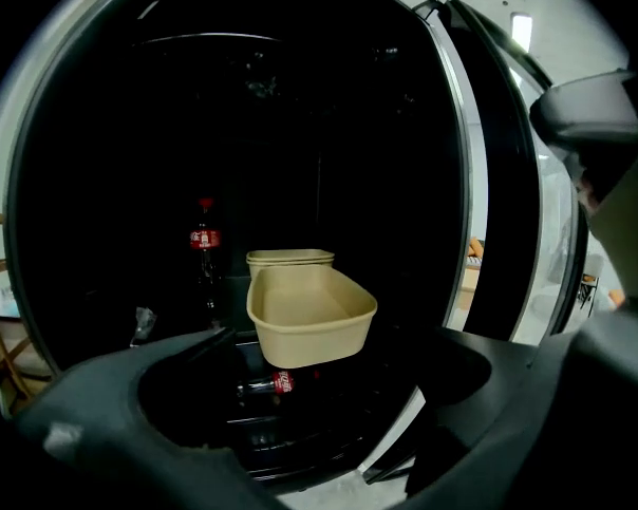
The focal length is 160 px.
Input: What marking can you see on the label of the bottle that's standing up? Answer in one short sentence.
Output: The label has white lettering on it.
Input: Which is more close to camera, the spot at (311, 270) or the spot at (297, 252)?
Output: spot at (311, 270)
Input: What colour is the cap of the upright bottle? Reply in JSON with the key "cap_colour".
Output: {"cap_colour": "red"}
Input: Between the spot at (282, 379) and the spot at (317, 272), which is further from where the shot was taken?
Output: spot at (282, 379)
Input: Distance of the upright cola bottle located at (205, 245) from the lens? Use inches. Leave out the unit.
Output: 9.7
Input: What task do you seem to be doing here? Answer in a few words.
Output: Handling containers in a dark cabinet
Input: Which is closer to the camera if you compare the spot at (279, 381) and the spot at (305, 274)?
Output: spot at (305, 274)
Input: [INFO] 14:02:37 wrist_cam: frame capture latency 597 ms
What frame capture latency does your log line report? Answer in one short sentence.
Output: The log reports a frame capture latency of 597 ms.
